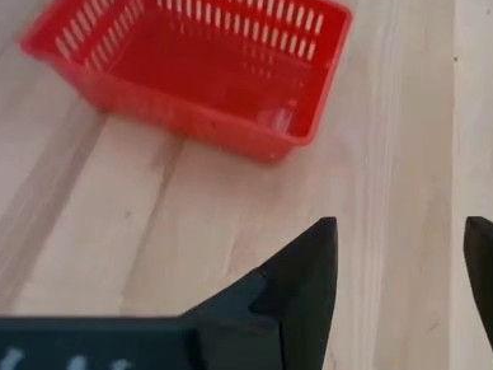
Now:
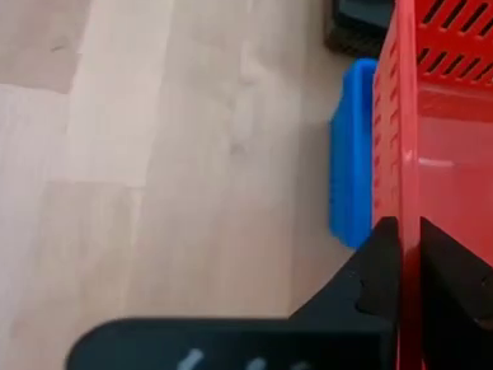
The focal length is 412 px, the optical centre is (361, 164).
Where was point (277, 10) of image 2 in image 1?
out of view
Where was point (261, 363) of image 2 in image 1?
on the gripper
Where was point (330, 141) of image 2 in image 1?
out of view
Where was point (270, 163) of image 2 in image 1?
out of view
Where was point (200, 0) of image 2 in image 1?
out of view
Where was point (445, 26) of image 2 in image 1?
out of view
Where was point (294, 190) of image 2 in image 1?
out of view
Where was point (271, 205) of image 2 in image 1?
out of view
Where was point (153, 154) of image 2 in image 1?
out of view
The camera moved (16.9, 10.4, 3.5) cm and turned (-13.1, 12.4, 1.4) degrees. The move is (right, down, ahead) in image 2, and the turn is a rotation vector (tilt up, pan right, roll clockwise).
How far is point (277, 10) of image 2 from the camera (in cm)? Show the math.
In image 1: out of view, so can't triangulate
Depth: about 31.4 cm
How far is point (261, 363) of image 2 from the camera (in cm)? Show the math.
In image 1: it moves with the camera, so can't triangulate
Depth: about 3.5 cm
